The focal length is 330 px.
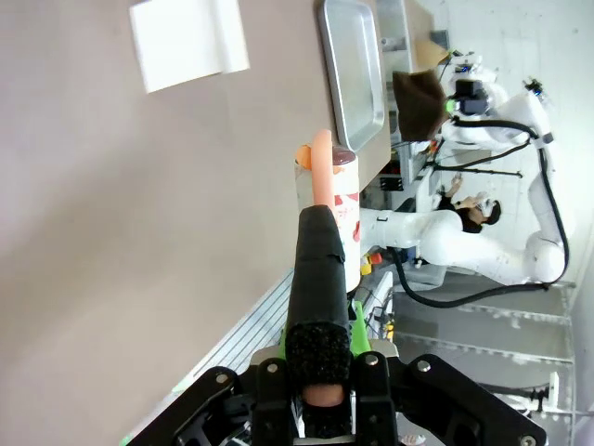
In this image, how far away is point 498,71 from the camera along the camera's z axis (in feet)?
10.39

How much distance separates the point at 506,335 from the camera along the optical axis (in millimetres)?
3398

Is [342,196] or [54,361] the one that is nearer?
[342,196]

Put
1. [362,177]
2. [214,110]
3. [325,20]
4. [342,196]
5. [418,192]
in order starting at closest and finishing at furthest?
[342,196]
[214,110]
[325,20]
[362,177]
[418,192]

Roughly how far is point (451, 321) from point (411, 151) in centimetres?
259.0

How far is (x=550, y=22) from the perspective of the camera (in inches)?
96.78

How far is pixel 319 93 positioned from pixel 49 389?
25.77 inches

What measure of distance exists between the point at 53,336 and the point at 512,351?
411.9 centimetres

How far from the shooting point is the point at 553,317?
343.0 cm

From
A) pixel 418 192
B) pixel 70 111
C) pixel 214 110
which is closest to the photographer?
pixel 70 111

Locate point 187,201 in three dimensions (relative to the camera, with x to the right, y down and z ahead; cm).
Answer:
(-14.2, -4.8, 38.9)

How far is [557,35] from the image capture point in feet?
8.20

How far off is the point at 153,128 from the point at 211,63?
94 millimetres

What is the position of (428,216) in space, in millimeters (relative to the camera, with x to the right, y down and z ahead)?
(391, -77, 1003)

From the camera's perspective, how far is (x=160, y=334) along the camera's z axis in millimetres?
374

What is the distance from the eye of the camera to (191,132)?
1.239 feet

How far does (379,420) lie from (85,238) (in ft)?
1.01

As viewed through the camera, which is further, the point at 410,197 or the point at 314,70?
the point at 410,197

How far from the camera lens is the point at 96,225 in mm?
288

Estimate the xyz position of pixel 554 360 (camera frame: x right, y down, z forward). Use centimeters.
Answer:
(285.5, 136.0, 289.8)

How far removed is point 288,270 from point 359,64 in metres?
0.57

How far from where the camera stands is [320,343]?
108mm

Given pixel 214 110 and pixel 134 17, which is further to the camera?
pixel 214 110
